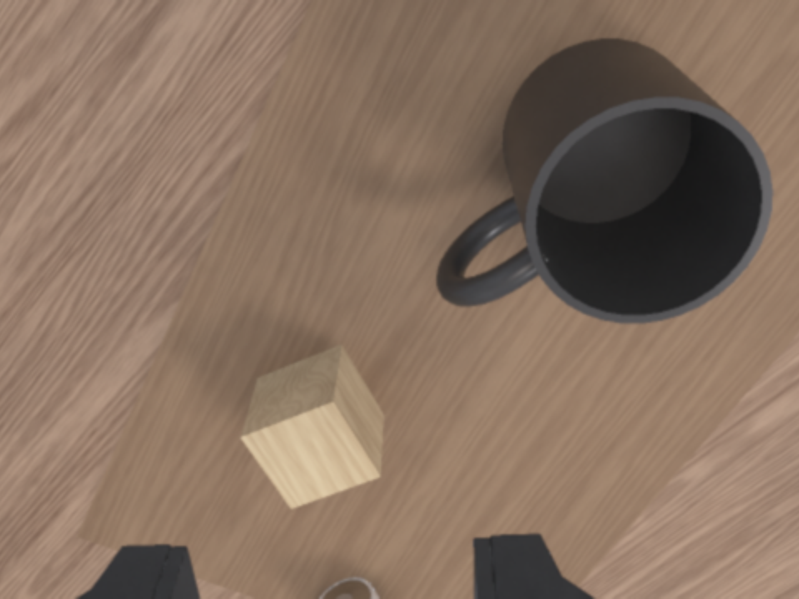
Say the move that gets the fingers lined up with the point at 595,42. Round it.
Right 3 inches, up 1 inch
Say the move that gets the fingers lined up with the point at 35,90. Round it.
Left 5 inches, up 1 inch
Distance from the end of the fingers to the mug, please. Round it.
9 inches
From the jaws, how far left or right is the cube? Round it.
Left 1 inch
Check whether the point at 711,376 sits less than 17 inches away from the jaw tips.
Yes
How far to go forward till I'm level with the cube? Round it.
6 inches
